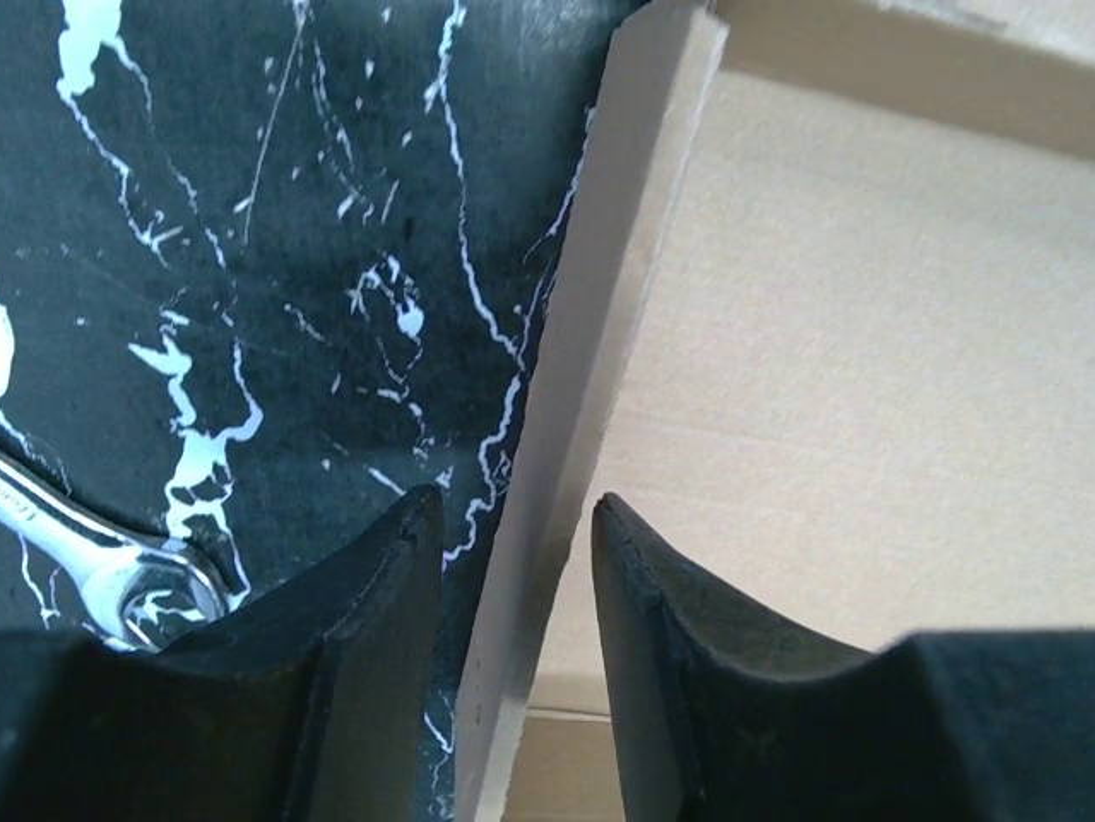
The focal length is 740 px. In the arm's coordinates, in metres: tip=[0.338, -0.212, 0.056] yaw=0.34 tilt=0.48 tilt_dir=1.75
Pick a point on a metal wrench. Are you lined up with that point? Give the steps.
Metal wrench: at (142, 574)
Spot straight below the gripper: (513, 506)
Gap right in the picture ≈ -0.093 m
Gap up in the picture ≈ -0.035 m
Picture right, in the arm's axes = (cos(yaw), sin(yaw)) = (cos(0.34), sin(0.34)) = (0.943, 0.333)
Picture up, in the arm's axes = (-sin(yaw), cos(yaw)) = (-0.333, 0.943)
Move = gap right × picture right + gap up × picture up = -0.093 × (0.943, 0.333) + (-0.035) × (-0.333, 0.943) = (-0.076, -0.064) m
Target = tip + move = (0.338, -0.212) + (-0.076, -0.064) = (0.262, -0.276) m
Distance to move = √((-0.076)² + (-0.064)²) = 0.099 m
Lined up (within 0.02 m)? 0.099 ≥ 0.02, so no
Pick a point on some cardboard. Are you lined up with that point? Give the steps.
Cardboard: at (935, 435)
Spot straight below the gripper: (513, 506)
Gap right in the picture ≈ 0.112 m
Gap up in the picture ≈ -0.004 m
Picture right, in the arm's axes = (cos(yaw), sin(yaw)) = (cos(0.34), sin(0.34)) = (0.943, 0.333)
Picture up, in the arm's axes = (-sin(yaw), cos(yaw)) = (-0.333, 0.943)
Move = gap right × picture right + gap up × picture up = 0.112 × (0.943, 0.333) + (-0.004) × (-0.333, 0.943) = (0.107, 0.034) m
Target = tip + move = (0.338, -0.212) + (0.107, 0.034) = (0.445, -0.178) m
Distance to move = √(0.107² + 0.034²) = 0.112 m
Lined up (within 0.02 m)? 0.112 ≥ 0.02, so no
